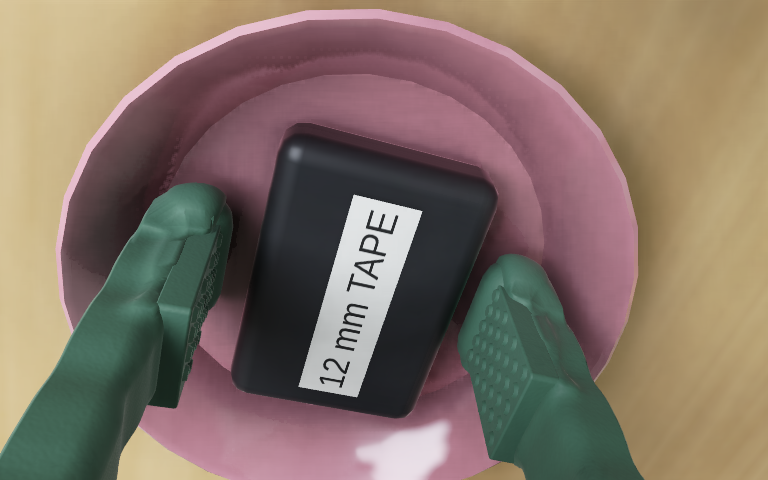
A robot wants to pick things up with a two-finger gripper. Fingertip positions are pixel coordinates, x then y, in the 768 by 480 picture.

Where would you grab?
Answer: [[209, 347], [513, 150]]

